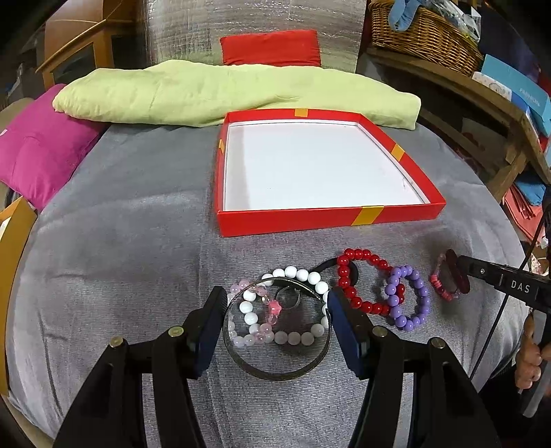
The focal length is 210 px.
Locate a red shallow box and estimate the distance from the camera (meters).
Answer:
(396, 211), 0.193 meters

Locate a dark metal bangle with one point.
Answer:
(279, 376)

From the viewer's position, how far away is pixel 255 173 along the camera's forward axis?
0.247 m

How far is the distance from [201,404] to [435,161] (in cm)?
54.3

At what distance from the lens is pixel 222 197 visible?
20.5 centimetres

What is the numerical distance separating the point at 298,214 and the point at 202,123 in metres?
0.309

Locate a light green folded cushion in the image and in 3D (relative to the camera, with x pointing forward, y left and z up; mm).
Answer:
[220,93], at (332, 107, 279)

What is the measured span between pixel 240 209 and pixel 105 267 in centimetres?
15.7

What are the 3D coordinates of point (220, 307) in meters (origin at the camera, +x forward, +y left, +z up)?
(0.109, 0.030, -0.039)

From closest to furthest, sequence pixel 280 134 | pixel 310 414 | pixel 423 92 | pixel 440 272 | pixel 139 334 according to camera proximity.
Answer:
1. pixel 310 414
2. pixel 139 334
3. pixel 440 272
4. pixel 280 134
5. pixel 423 92

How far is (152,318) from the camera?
0.458 feet

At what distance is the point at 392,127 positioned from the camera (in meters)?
0.429

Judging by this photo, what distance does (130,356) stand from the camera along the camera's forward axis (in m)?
0.060

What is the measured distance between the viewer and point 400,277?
0.157 metres

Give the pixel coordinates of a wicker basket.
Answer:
[423,38]

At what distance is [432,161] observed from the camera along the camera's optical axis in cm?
33.9

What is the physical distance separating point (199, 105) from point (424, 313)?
45.1 cm

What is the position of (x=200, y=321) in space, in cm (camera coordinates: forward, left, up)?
(8.4, 3.3, -3.7)

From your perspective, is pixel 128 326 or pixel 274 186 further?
pixel 274 186

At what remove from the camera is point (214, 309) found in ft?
0.318

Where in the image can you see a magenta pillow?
(38, 144)

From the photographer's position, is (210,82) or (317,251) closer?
(317,251)
